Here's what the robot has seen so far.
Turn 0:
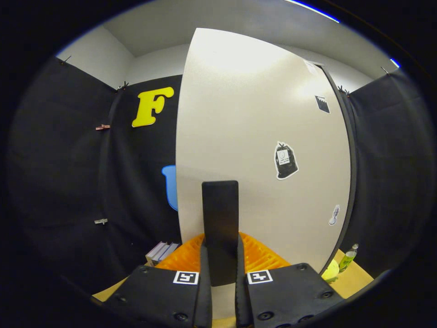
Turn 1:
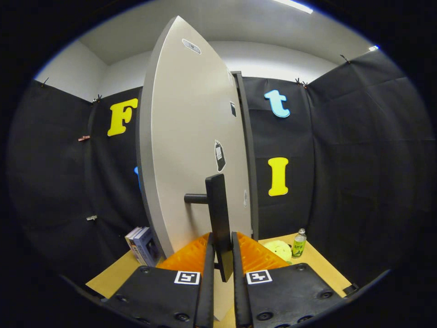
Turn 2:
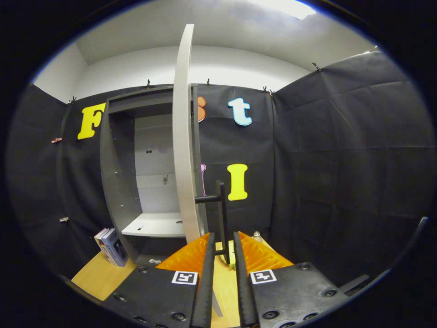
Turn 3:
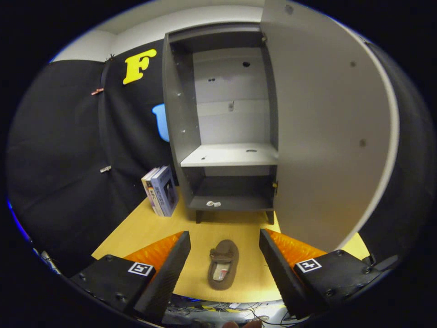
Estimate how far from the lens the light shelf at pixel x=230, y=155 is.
About 0.542 m.
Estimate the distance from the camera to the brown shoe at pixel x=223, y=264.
About 0.375 m.
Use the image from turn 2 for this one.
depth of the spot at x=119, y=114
About 0.542 m.
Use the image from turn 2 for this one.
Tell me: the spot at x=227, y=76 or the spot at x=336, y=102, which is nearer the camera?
The spot at x=336, y=102.
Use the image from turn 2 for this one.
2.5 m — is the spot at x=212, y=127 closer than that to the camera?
Yes.
